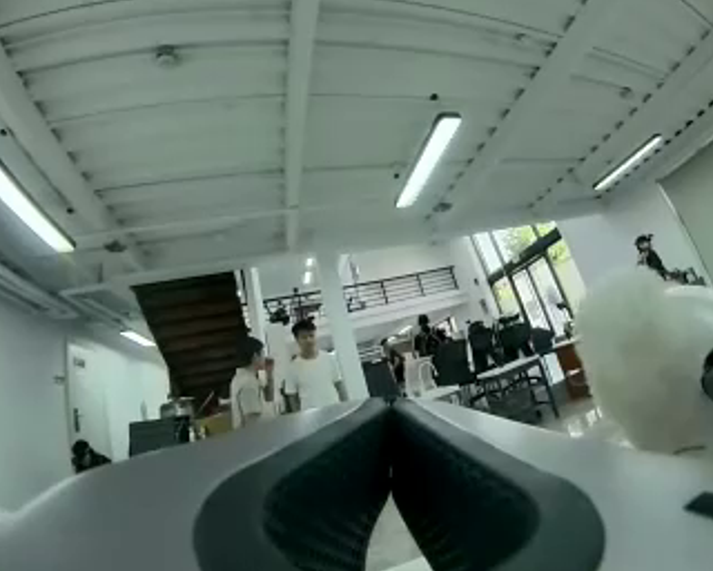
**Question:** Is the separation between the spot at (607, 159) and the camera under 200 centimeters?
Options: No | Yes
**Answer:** No

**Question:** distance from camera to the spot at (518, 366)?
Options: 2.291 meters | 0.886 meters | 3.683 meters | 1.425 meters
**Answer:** 3.683 meters

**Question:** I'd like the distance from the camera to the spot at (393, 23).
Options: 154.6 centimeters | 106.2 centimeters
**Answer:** 154.6 centimeters

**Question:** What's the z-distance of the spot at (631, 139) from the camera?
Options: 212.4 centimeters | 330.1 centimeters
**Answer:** 330.1 centimeters

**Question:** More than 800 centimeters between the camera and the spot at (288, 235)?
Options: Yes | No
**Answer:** No

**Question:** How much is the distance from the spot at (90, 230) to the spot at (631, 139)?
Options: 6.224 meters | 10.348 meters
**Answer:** 6.224 meters

